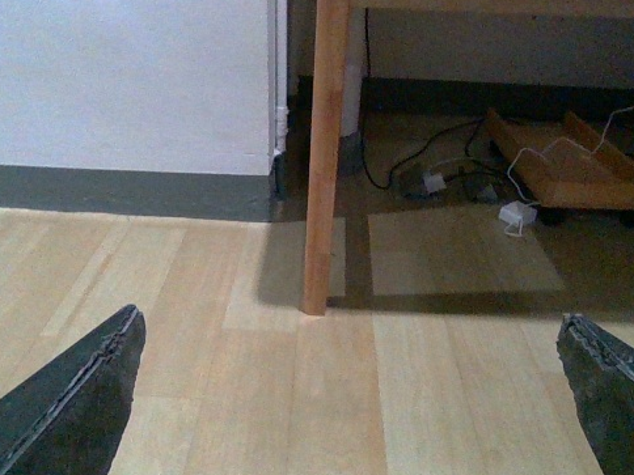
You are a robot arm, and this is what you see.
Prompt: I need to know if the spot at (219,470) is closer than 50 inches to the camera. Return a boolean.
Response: True

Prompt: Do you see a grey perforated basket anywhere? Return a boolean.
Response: False

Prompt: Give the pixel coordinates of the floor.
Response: (280,423)

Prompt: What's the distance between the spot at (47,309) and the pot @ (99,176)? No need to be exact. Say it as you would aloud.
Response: Pot not visible.

